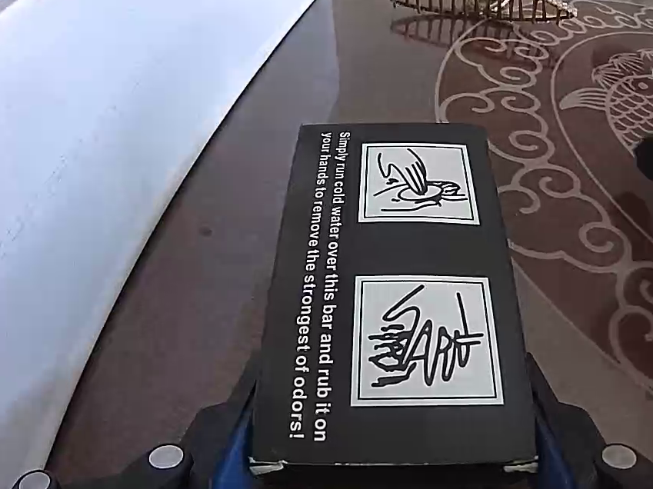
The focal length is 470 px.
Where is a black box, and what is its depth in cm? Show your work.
Pixel: (392, 341)
Edge pixels: (268, 299), (515, 296)
Size in the image = sqrt((515 - 268)^2 + (299 - 296)^2) = 247 px
True size: about 5.6 cm
Depth = focal length * true size / size in the image = 470 * 5.6 / 247 = 10.7 cm
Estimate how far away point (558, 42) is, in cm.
24.7
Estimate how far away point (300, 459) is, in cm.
8.3
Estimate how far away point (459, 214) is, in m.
0.121
